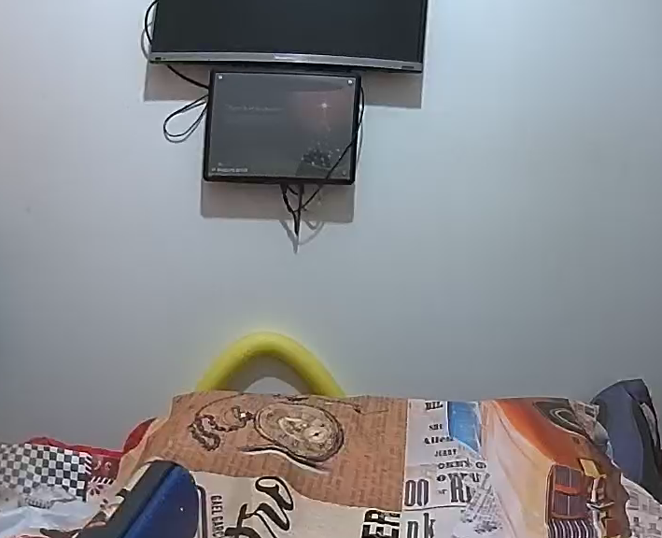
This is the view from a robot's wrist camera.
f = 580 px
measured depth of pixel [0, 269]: 4.8 feet
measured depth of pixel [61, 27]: 4.6 feet
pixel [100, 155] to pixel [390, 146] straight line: 2.6 feet
